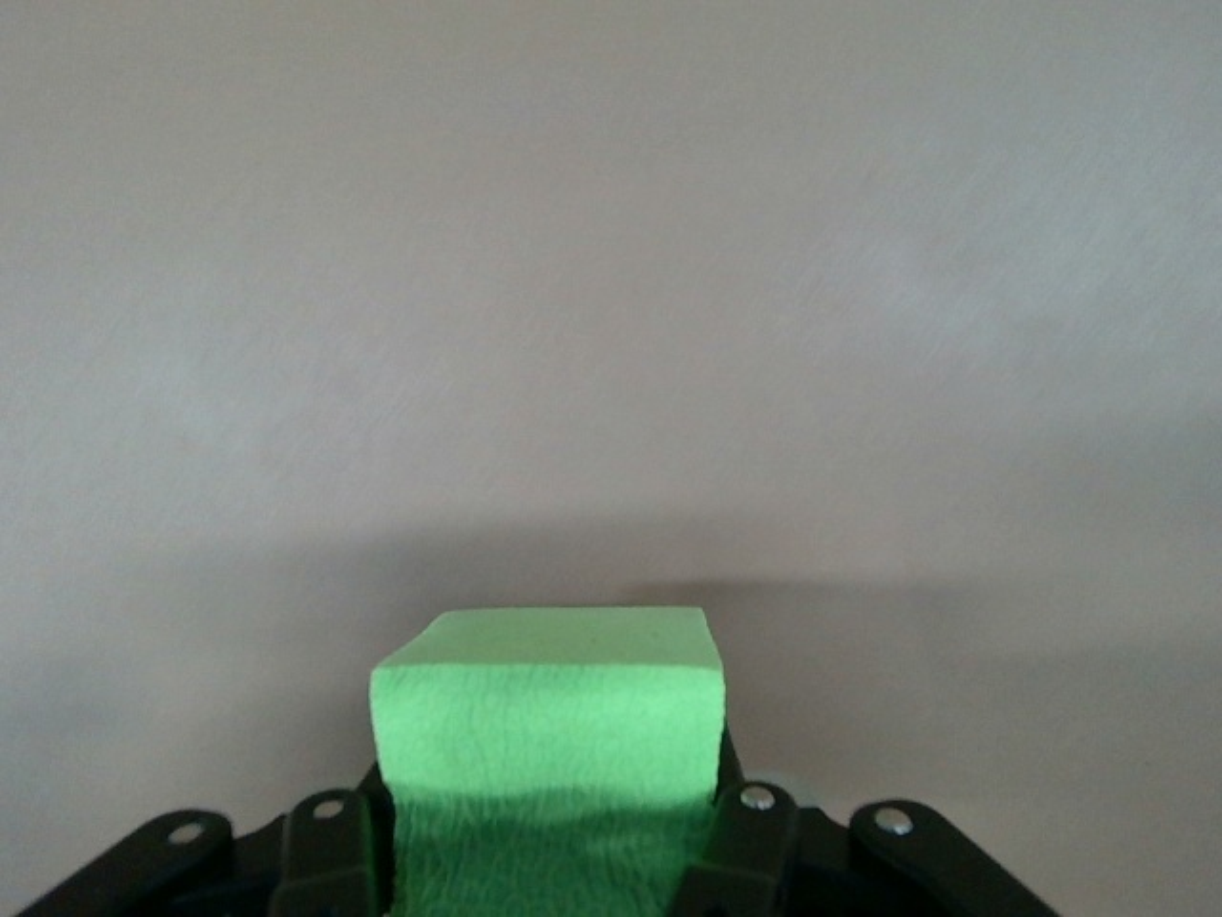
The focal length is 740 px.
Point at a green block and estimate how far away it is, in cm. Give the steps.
Pixel: (548, 736)
Endpoints: (379, 762), (716, 762)
Apparent size = 716 − 379 = 337 px
Actual size ≈ 5.3 cm
Distance = focal length × actual size ÷ apparent size = 740 × 5.3 ÷ 337 = 11.6 cm
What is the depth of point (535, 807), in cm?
11.3
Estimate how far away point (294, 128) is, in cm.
24.0
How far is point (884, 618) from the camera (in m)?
0.212
